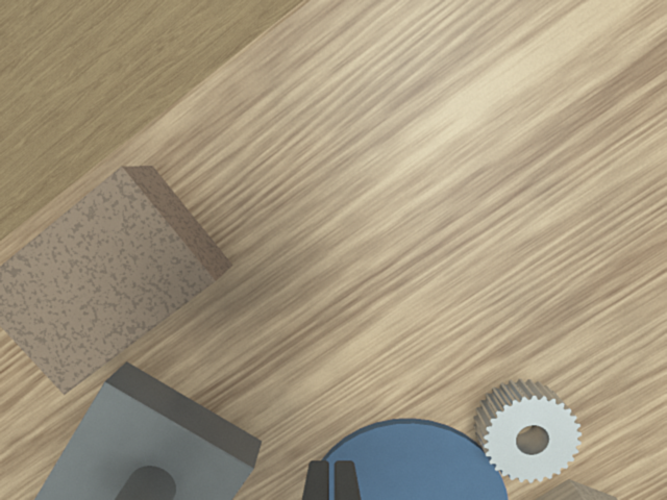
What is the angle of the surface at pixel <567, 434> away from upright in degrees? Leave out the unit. 90
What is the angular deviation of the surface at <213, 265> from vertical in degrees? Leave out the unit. 0
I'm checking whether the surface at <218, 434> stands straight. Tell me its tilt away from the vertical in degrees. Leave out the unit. 0
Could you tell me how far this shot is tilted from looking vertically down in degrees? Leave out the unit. 11
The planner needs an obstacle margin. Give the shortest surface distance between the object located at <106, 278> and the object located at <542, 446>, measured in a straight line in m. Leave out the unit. 0.113
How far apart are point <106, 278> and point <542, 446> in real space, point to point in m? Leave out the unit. 0.171
